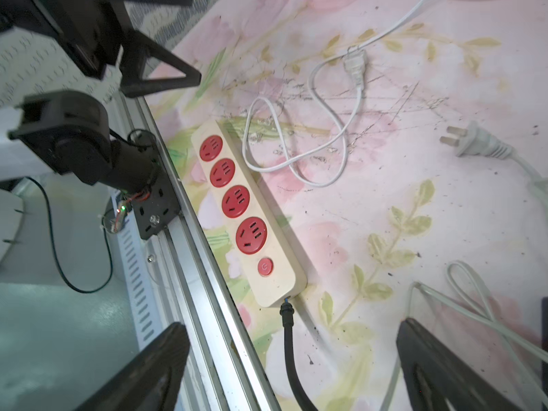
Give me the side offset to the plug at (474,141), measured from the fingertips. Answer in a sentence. The lateral move that lines the hand up with the plug at (474,141) is 15.8 cm right.
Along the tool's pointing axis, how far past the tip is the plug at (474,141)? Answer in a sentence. The forward distance from the fingertips along the gripper's pointing direction to the plug at (474,141) is 13.7 cm.
